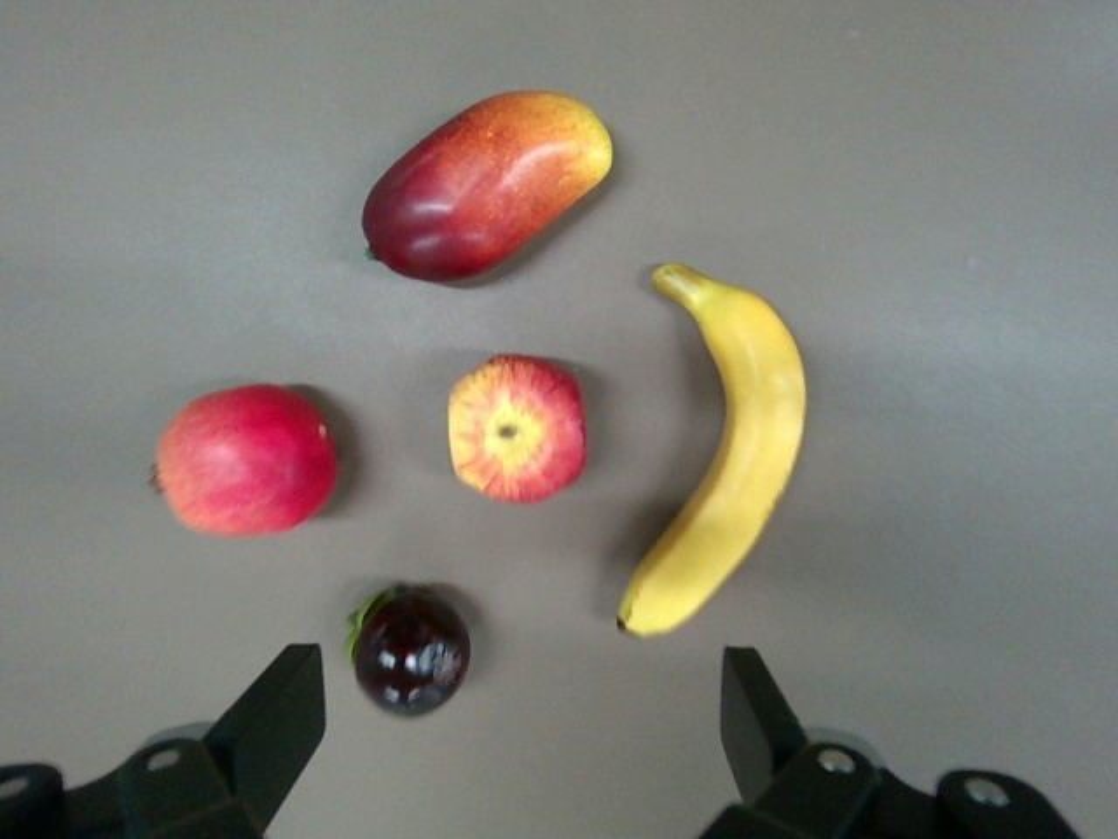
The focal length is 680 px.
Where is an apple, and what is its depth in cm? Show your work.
Pixel: (514, 415)
Edges: (517, 355), (517, 502)
Apparent span = 502 - 355 = 147 px
True span ≈ 6.6 cm
Distance = focal length × true span / apparent span = 680 × 6.6 / 147 = 30.5 cm
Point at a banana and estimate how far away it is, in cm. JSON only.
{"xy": [717, 528], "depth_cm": 32.9}
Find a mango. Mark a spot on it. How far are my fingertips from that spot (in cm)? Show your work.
Where the fingertips would meet: at (522, 683), depth ≈ 16.4 cm
Mango: at (479, 187), depth ≈ 29.4 cm
Forward = object depth - fingertip depth = 29.4 - 16.4 = 13.0 cm
Right of the fingertips ≈ -2.7 cm
Down from the fingertips ≈ -16.6 cm
Straight-line distance = √(forward² + right² + down²) = √(13.0² + (-2.7)² + (-16.6)²) = 21.3 cm
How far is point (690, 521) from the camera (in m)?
0.34
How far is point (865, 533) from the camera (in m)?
0.37
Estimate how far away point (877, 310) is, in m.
0.35
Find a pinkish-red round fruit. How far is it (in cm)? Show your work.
Pixel: (247, 464)
Edges: (232, 390), (256, 533)
Apparent span = √((256 - 232)² + (533 - 390)²) = 145 px
True span ≈ 6.7 cm
Distance = focal length × true span / apparent span = 680 × 6.7 / 145 = 31.4 cm
